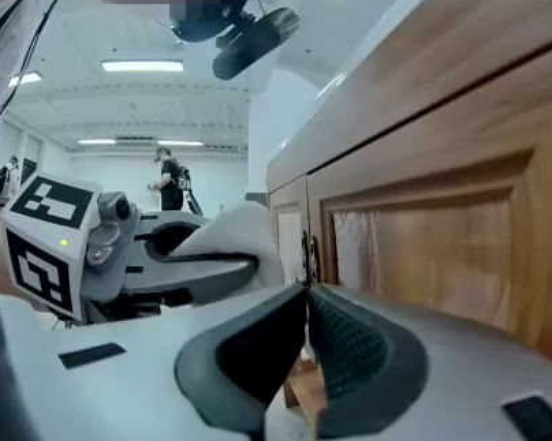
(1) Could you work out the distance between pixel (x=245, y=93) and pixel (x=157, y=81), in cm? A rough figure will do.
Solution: about 173 cm
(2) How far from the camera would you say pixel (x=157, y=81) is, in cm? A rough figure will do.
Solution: about 313 cm
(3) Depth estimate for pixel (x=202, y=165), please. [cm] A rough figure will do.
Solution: about 609 cm
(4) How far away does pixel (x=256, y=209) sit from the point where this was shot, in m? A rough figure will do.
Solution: about 0.19 m
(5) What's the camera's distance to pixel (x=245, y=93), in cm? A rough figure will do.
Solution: about 366 cm
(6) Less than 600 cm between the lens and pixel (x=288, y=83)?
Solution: yes
